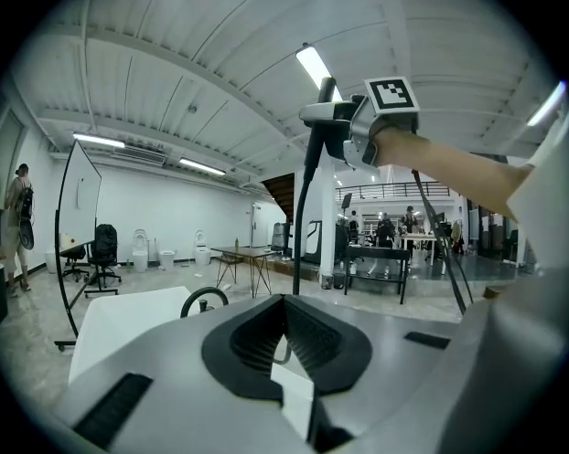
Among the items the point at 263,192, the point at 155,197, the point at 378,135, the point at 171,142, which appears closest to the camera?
the point at 378,135

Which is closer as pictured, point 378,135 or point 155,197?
point 378,135

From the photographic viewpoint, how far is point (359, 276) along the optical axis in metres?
2.214

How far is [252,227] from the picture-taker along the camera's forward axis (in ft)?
18.809

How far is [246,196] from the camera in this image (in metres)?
5.693

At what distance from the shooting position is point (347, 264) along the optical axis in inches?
91.32

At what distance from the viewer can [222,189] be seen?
4.826 metres

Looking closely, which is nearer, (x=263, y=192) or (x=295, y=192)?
(x=295, y=192)

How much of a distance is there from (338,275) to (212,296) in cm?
237.5

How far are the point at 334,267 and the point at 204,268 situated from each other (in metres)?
3.430

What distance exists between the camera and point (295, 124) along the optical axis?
2164mm

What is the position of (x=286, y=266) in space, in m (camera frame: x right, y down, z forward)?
(0.059, 0.994, 3.415)

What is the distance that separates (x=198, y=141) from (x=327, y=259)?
3852 millimetres

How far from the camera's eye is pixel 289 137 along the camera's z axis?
2346 millimetres

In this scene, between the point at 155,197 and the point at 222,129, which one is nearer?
the point at 222,129

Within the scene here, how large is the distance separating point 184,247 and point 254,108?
4235mm

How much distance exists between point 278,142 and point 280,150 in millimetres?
525

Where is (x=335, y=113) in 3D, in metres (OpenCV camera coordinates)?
(0.082, -0.182, 0.178)

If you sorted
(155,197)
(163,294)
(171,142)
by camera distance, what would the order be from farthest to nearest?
1. (155,197)
2. (171,142)
3. (163,294)

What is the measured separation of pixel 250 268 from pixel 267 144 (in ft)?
10.865

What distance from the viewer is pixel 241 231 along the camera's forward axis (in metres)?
5.562

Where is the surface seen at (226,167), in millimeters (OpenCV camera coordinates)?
(-1635, -1686, 3554)

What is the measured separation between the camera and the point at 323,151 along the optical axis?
2.961m
